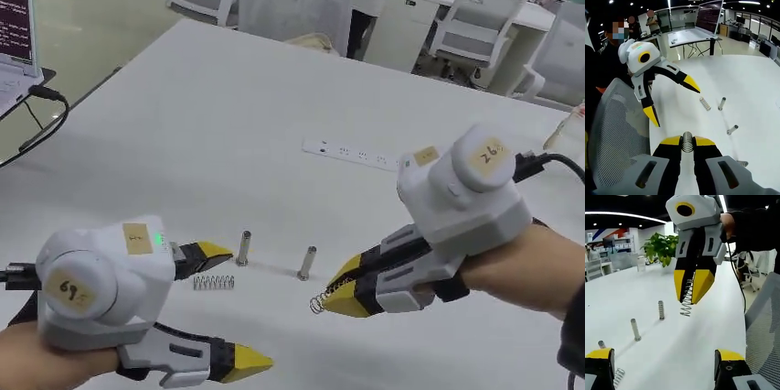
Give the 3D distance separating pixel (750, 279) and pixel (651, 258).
Somewhere around 299.6 cm.
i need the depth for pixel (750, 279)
Estimated at 294.4 cm.
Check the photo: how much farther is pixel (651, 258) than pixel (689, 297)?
Roughly 76.3 cm farther from the camera.
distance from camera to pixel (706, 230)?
Its depth is about 16.5 cm.
